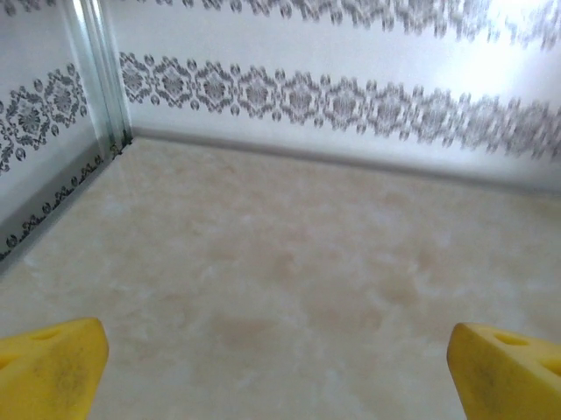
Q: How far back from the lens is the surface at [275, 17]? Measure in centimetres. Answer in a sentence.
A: In camera coordinates, the surface at [275, 17] has a depth of 41.0 cm.
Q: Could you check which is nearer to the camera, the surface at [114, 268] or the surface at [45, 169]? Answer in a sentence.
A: Between the surface at [45, 169] and the surface at [114, 268], the nearer to the camera turns out to be the surface at [114, 268].
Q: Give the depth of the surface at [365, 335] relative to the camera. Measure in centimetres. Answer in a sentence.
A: From the viewpoint of this photo, the surface at [365, 335] is 28.3 cm away.
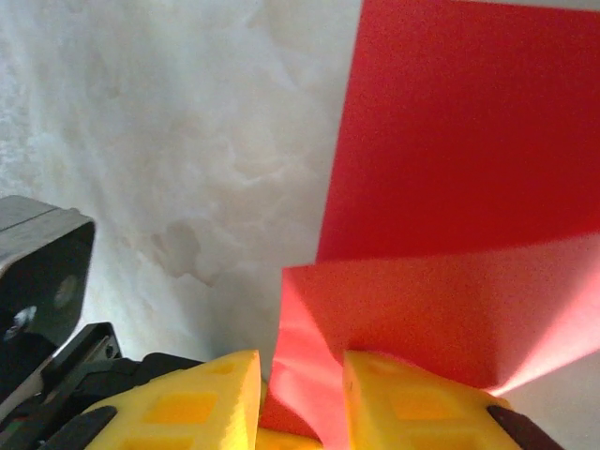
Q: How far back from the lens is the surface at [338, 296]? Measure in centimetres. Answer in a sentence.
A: In camera coordinates, the surface at [338, 296] has a depth of 8.7 cm.
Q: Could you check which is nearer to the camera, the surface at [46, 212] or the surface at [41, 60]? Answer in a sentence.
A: Between the surface at [41, 60] and the surface at [46, 212], the nearer to the camera turns out to be the surface at [46, 212].
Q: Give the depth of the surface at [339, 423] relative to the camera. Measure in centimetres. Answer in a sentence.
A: From the viewpoint of this photo, the surface at [339, 423] is 10.9 cm away.
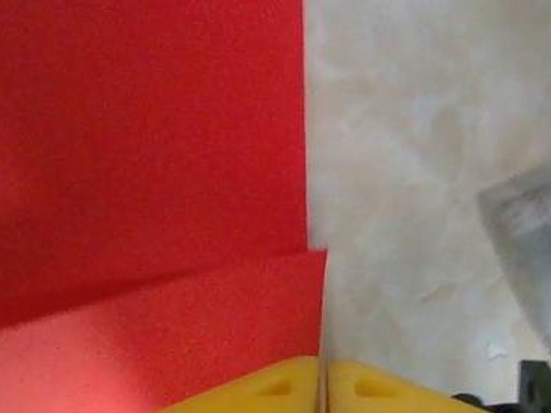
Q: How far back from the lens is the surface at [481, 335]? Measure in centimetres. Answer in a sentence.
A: In camera coordinates, the surface at [481, 335] has a depth of 22.1 cm.
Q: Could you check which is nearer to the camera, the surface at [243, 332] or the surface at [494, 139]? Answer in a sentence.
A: Between the surface at [494, 139] and the surface at [243, 332], the nearer to the camera turns out to be the surface at [243, 332].
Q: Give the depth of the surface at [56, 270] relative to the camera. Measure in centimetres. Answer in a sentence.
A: From the viewpoint of this photo, the surface at [56, 270] is 12.0 cm away.
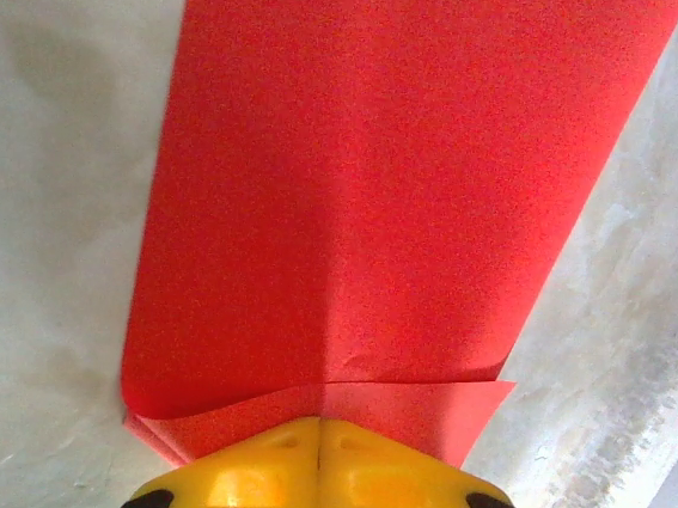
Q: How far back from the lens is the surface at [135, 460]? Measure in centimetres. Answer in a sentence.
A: In camera coordinates, the surface at [135, 460] has a depth of 6.8 cm.
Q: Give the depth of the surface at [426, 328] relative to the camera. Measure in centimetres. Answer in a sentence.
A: From the viewpoint of this photo, the surface at [426, 328] is 10.0 cm away.
